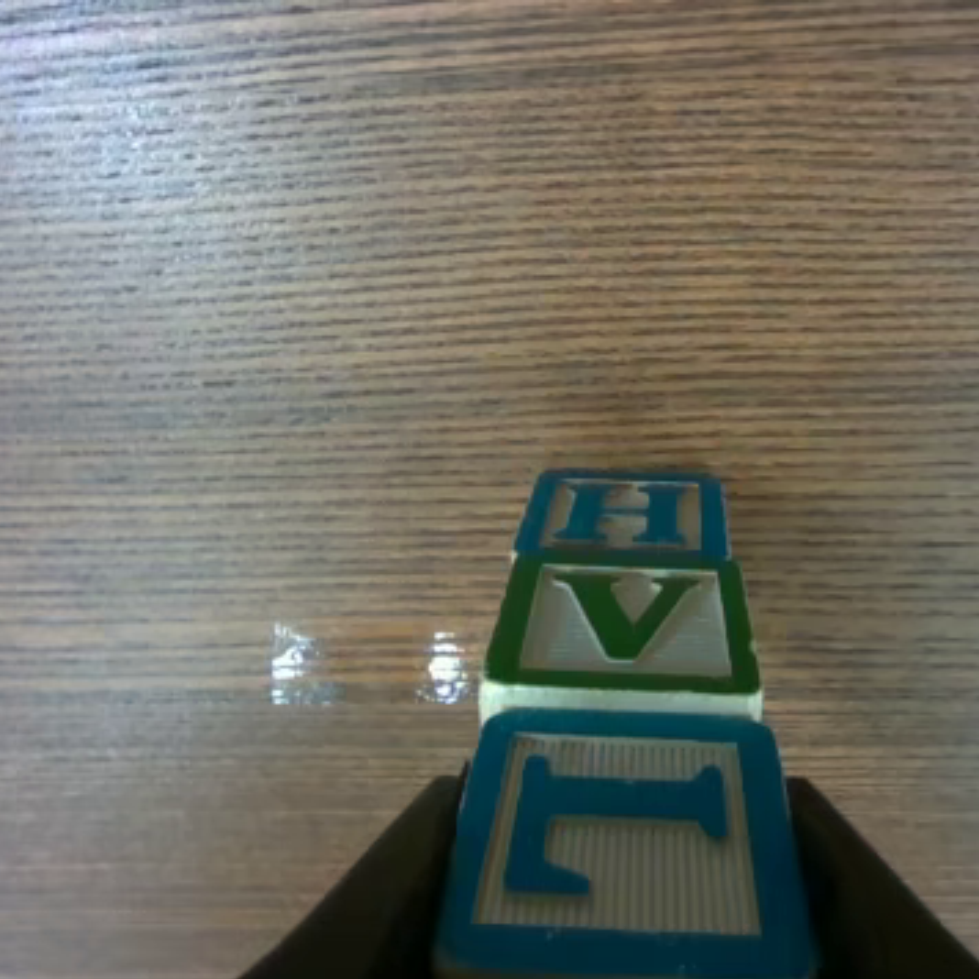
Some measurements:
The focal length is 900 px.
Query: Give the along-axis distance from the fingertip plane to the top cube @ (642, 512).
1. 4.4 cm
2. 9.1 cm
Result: 1
